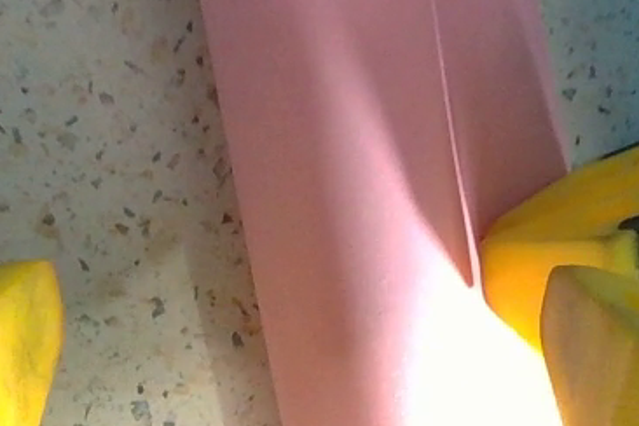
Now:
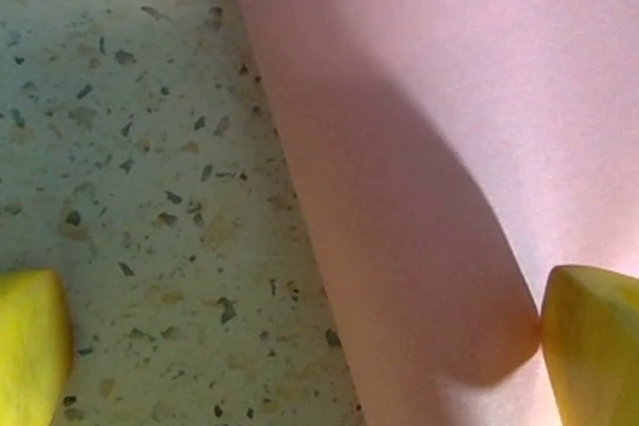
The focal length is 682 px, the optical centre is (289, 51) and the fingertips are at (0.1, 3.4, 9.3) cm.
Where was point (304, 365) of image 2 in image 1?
[212, 359]
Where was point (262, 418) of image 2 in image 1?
[174, 398]
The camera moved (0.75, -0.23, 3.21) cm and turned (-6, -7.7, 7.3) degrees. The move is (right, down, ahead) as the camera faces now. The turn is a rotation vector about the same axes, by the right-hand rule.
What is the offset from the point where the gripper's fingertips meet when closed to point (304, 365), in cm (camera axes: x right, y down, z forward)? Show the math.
Match in image 1: (212, 359)
Lens distortion: small
Without the rotation = (212, 359) rotated by (6, 7.7, -7.3) degrees = (339, 277)
Shift in y = 277 - 365 = -88 px
Pixels from centre = 277 - 51 = 226 px
Depth = (focal length · move down - pixels from centre · move ahead) / shift = (682 · (-0.23) - 226 · 3.21) / (-88) = (-156.86 - 725.46) / (-88) = -882.32 / (-88) = 10.0 cm
Right of the camera = (x - centre x) · depth / focal length = (304 - 289) · 10.0 / 682 = 0.2 cm
Down from the camera = (y - centre y) · depth / focal length = (365 - 51) · 10.0 / 682 = 4.6 cm
From the fingertips = (right, down, depth) - fingertips = (0.2, 4.6, 10.0) - (0.1, 3.4, 9.3) = (0.1, 1.2, 0.7) cm
Between the fingers? maybe
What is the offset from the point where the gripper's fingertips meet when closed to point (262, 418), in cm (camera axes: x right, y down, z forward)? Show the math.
Match in image 1: (174, 398)
Lens distortion: small
Without the rotation = (174, 398) rotated by (6, 7.7, -7.3) degrees = (308, 315)
Shift in y = 315 - 418 = -103 px
Pixels from centre = 315 - 51 = 264 px
Depth = (focal length · move down - pixels from centre · move ahead) / shift = (682 · (-0.23) - 264 · 3.21) / (-103) = (-156.86 - 847.44) / (-103) = -1004.3 / (-103) = 9.8 cm
Right of the camera = (x - centre x) · depth / focal length = (262 - 289) · 9.8 / 682 = -0.4 cm
Down from the camera = (y - centre y) · depth / focal length = (418 - 51) · 9.8 / 682 = 5.3 cm
From the fingertips = (right, down, depth) - fingertips = (-0.4, 5.3, 9.8) - (0.1, 3.4, 9.3) = (-0.5, 1.9, 0.5) cm
Between the fingers? no
